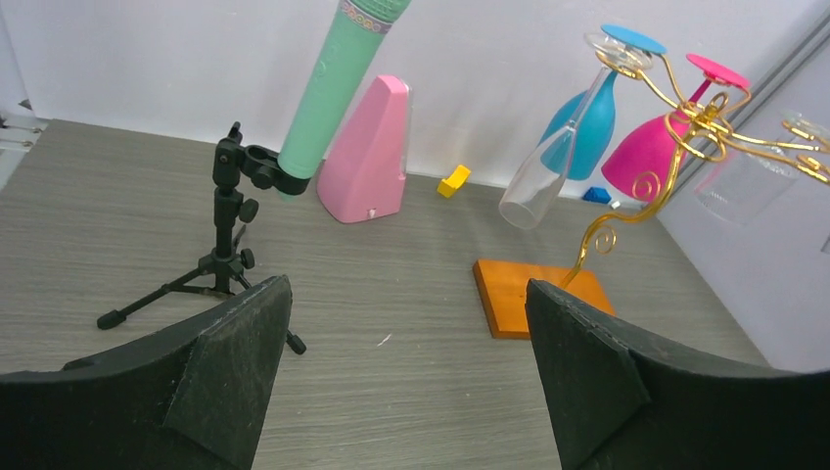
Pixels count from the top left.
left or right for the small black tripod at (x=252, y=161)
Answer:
left
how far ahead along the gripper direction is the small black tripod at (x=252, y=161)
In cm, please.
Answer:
17.7
